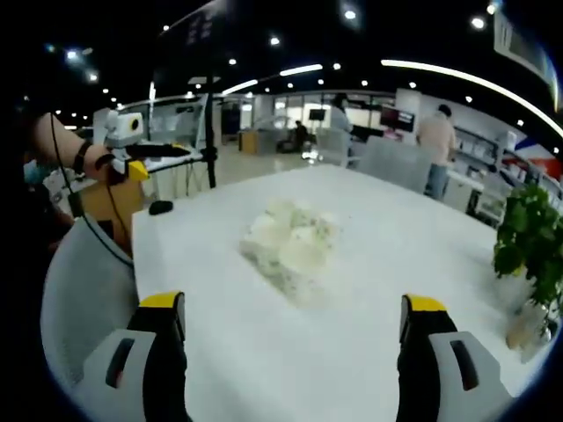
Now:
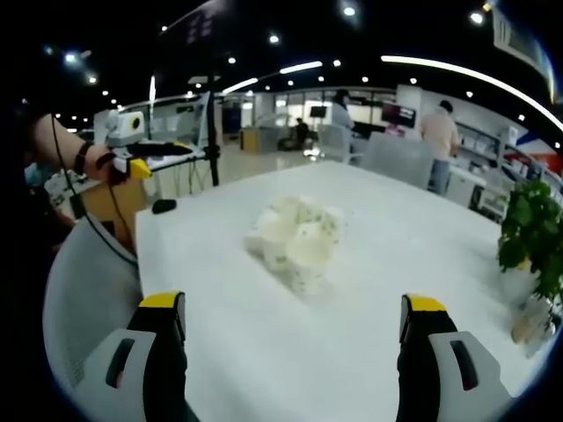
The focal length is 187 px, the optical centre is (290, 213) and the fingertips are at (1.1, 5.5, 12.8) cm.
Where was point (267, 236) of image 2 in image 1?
[261, 240]
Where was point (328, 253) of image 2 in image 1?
[322, 258]
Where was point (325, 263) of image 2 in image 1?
[319, 268]
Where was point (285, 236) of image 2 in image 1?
[279, 241]
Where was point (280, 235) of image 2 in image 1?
[273, 239]
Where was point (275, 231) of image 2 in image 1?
[269, 235]
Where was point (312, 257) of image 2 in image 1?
[305, 262]
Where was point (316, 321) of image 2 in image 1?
[308, 325]
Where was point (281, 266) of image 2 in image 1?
[275, 271]
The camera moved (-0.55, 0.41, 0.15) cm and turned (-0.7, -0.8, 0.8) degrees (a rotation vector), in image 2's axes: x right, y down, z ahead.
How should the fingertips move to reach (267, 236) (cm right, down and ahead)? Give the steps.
In image 1: (261, 240)
Lens distortion: small
Without the rotation = (261, 240) rotated by (0.7, 0.8, -0.8) degrees = (264, 238)
Parallax in x = 264 - 267 = -3 px, too small to triangulate
Estimated depth: about 31.6 cm
Right of the camera = (x - centre x) * depth / focal length = (267 - 290) * 31.6 / 187 = -3.9 cm
Down from the camera = (y - centre y) * depth / focal length = (236 - 213) * 31.6 / 187 = 3.9 cm
Offset = (right, down, depth) - fingertips = (-3.9, 3.9, 31.6) - (1.1, 5.5, 12.8) = (-5.0, -1.6, 18.8) cm
If I closed now, would that point be between the fingertips? no
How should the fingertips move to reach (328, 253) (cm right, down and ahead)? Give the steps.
In image 1: (322, 258)
Lens distortion: small
Without the rotation = (322, 258) rotated by (0.7, 0.8, -0.8) degrees = (325, 255)
Parallax in x = 325 - 328 = -3 px, too small to triangulate
Estimated depth: about 27.5 cm
Right of the camera: about 5.7 cm
Down from the camera: about 6.0 cm
Offset = (right, down, depth) - fingertips = (5.7, 6.0, 27.5) - (1.1, 5.5, 12.8) = (4.6, 0.5, 14.7) cm
If I closed now, would that point be between the fingertips? no
